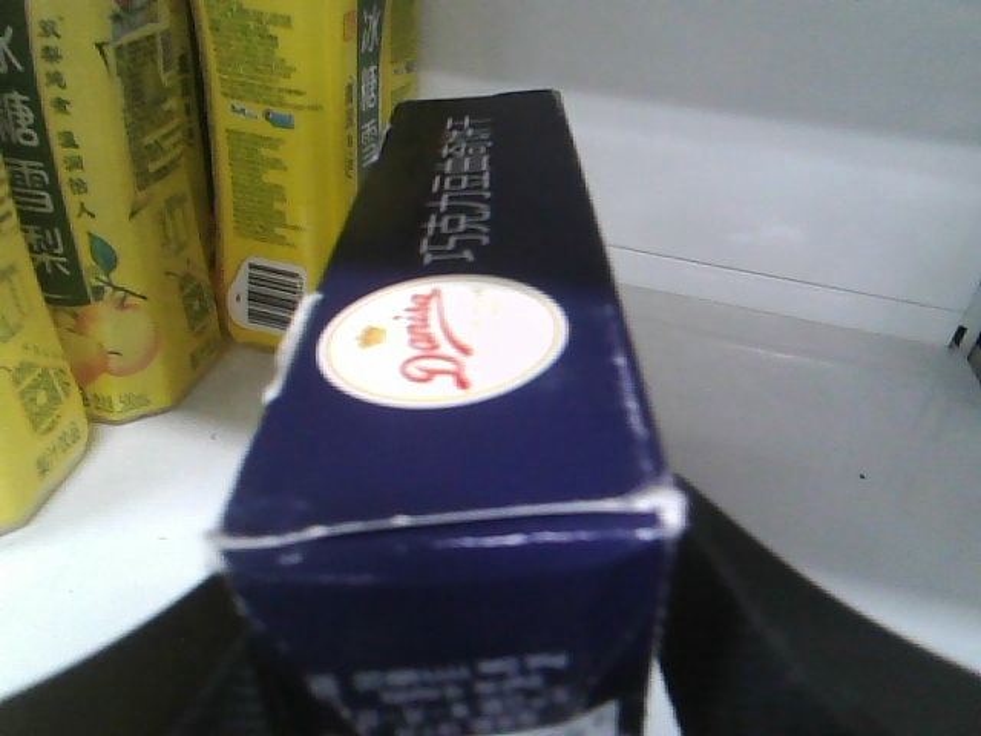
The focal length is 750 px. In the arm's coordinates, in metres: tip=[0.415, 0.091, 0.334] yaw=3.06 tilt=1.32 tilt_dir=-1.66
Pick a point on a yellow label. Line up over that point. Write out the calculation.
Yellow label: at (42, 413)
Where the gripper would land: (491, 534)
Gap right in the picture: about -0.126 m
Gap up in the picture: about 0.088 m
Picture right, in the arm's axes = (cos(yaw), sin(yaw)) = (cos(3.06), sin(3.06)) = (-0.997, 0.082)
Picture up, in the arm's axes = (-sin(yaw), cos(yaw)) = (-0.082, -0.997)
Move = gap right * picture right + gap up * picture up = -0.126 * (-0.997, 0.082) + 0.088 * (-0.082, -0.997) = (0.118, -0.098) m
Goal = tip + move = (0.415, 0.091) + (0.118, -0.098) = (0.533, -0.007) m
Distance to move = sqrt(0.118^2 + (-0.098)^2) = 0.153 m
Lined up already (within 0.02 m)? 0.153 >= 0.02, so no
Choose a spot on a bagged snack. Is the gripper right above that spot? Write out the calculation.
Bagged snack: at (304, 75)
Where the gripper would land: (491, 534)
Gap right in the picture: about -0.062 m
Gap up in the picture: about 0.173 m
Picture right, in the arm's axes = (cos(yaw), sin(yaw)) = (cos(3.06), sin(3.06)) = (-0.997, 0.082)
Picture up, in the arm's axes = (-sin(yaw), cos(yaw)) = (-0.082, -0.997)
Move = gap right * picture right + gap up * picture up = -0.062 * (-0.997, 0.082) + 0.173 * (-0.082, -0.997) = (0.048, -0.178) m
Goal = tip + move = (0.415, 0.091) + (0.048, -0.178) = (0.463, -0.087) m
Distance to move = sqrt(0.048^2 + (-0.178)^2) = 0.184 m
Lined up (within 0.02 m)? 0.184 >= 0.02, so no
